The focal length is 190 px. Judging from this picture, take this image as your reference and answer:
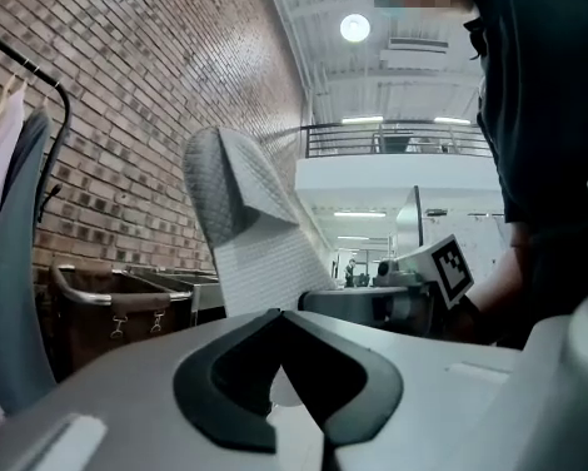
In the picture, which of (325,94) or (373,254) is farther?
(373,254)

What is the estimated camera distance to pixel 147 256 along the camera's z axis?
2.495 ft

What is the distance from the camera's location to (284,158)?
273.0 cm

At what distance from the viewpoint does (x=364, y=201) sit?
11.918ft

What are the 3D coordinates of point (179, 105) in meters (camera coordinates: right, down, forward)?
(-0.658, -0.746, 0.835)

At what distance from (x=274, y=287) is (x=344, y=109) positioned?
5766 millimetres

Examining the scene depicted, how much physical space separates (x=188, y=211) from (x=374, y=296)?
1121 mm

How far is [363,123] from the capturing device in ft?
11.303

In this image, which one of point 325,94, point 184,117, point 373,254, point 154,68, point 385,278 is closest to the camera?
point 385,278

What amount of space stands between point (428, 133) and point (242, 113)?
12.117 ft

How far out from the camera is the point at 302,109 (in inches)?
152.06

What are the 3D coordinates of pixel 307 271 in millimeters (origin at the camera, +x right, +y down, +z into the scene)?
(13, 35, 186)

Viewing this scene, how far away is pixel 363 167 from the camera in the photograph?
3.079 meters

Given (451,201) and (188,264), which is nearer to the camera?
(188,264)

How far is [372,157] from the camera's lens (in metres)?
3.064

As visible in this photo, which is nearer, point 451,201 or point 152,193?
point 152,193

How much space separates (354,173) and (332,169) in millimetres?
404

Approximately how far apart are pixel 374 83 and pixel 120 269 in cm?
590.2

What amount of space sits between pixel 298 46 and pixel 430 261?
5.031 meters

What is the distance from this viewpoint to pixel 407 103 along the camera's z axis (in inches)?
158.42

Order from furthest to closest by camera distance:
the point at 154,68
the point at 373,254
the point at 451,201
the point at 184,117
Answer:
the point at 373,254 > the point at 451,201 > the point at 184,117 > the point at 154,68

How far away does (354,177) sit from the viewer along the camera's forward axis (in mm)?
3092

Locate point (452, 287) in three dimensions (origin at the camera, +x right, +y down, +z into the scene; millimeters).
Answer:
(158, 54, 159)
